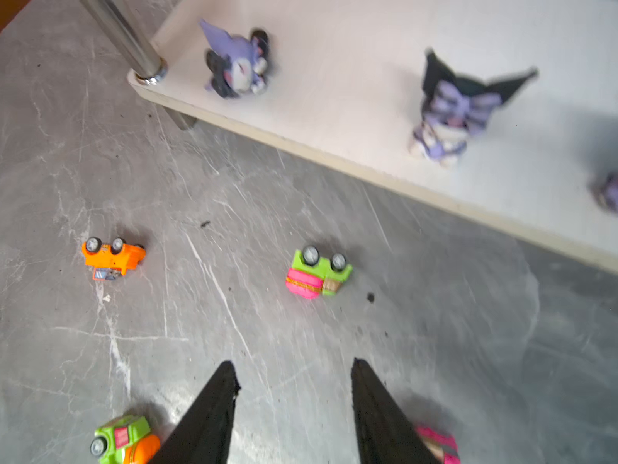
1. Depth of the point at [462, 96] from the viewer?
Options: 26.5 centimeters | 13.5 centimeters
13.5 centimeters
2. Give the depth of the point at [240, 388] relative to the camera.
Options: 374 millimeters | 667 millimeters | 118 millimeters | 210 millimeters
210 millimeters
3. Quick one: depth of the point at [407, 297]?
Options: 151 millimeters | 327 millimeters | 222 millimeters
222 millimeters
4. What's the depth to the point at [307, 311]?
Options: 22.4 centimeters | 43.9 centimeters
22.4 centimeters
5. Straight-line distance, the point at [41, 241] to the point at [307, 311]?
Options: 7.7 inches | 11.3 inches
11.3 inches
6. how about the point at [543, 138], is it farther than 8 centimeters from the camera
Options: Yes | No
Yes
